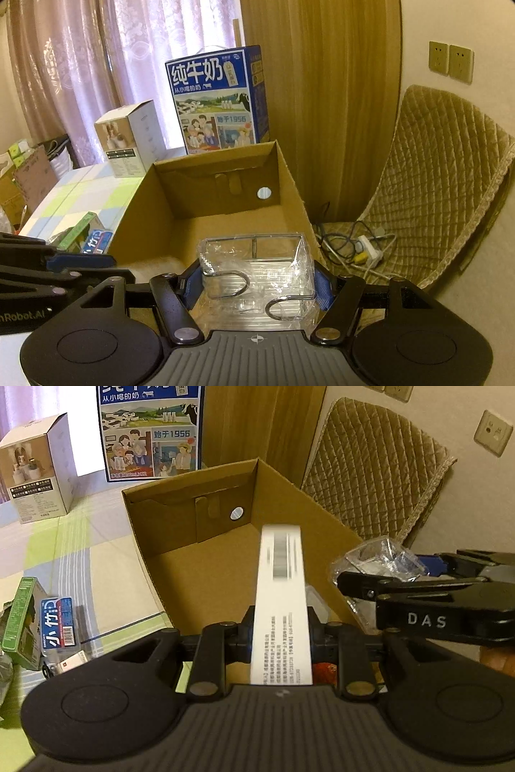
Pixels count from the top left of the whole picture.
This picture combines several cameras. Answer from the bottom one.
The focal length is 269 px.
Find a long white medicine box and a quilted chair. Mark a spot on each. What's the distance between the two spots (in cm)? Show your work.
Long white medicine box: pixel (281, 591), depth ~ 11.9 cm
Quilted chair: pixel (374, 469), depth ~ 70.6 cm
Difference in the image plane ~ 35.1 cm
Depth difference = 70.6 - 11.9 = 58.7 cm
Distance = sqrt(difference in the image plane**2 + depth difference**2) = sqrt(35.1**2 + 58.7**2) = 68.4 cm
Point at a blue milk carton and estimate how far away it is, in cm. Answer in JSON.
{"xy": [151, 415], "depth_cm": 43.7}
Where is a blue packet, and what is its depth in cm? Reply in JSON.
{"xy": [57, 626], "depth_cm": 23.1}
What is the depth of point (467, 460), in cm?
53.7
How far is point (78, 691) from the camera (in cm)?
4.6
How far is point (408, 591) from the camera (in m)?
0.137
